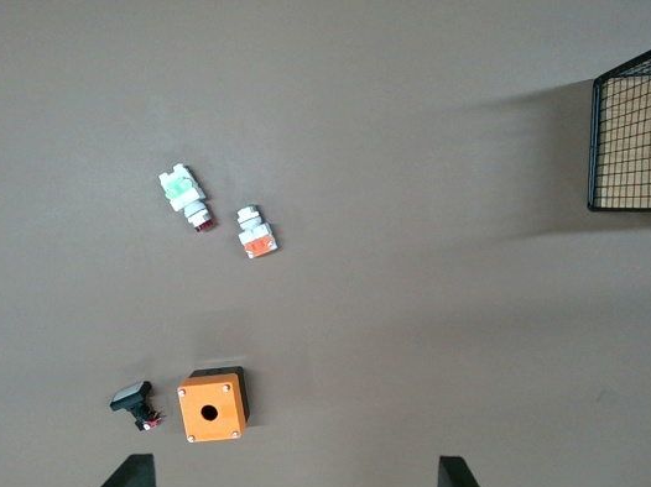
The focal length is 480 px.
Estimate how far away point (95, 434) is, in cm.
69.1
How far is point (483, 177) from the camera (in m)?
0.600
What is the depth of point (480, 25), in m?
0.564
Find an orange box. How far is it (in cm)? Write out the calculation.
Position in the image: (214, 402)
Opposite edges: (181, 408), (246, 401)
Size in the image = sqrt((246 - 181)^2 + (408 - 401)^2) = 65 px
True size ≈ 8.3 cm
Depth = focal length * true size / size in the image = 480 * 8.3 / 65 = 61.3 cm
